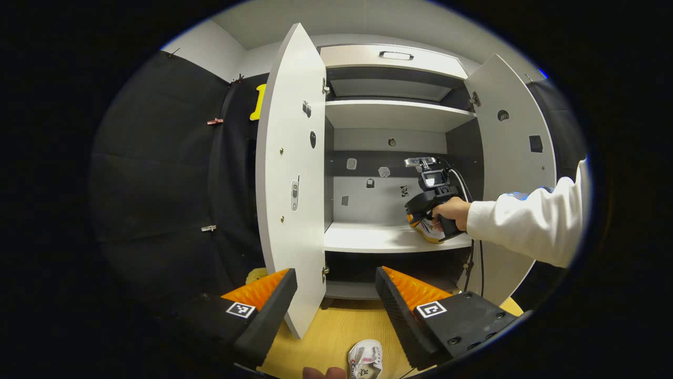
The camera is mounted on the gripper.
Prompt: Let me know the depth of the shoe at pixel x=427, y=231. In inches, please. No need to be exact.
Response: ~17 inches

Prompt: I'd like to know the distance between the point at x=197, y=229 and the shoe at pixel x=427, y=231. In inches, please. No need to be exact.
Response: ~41 inches

Prompt: For this image, determine the depth of the point at x=339, y=239. In inches, please. No need to be exact.
Response: ~19 inches

